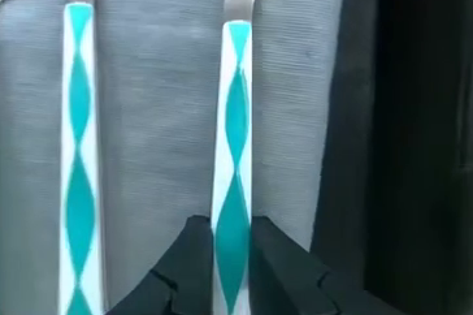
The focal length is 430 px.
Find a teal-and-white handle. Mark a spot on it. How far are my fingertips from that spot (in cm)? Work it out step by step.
Where the fingertips would meet: at (238, 244), depth ≈ 10.9 cm
Teal-and-white handle: at (79, 255), depth ≈ 12.7 cm
Ahead = object depth - fingertip depth = 12.7 - 10.9 = 1.8 cm
Right of the fingertips ≈ -4.6 cm
Down from the fingertips ≈ 0.7 cm
Distance = √(ahead² + right² + down²) = √(1.8² + (-4.6)² + 0.7²) = 5.0 cm
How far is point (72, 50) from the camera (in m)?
0.124
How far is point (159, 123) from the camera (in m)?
0.130
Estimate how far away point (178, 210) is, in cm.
12.9
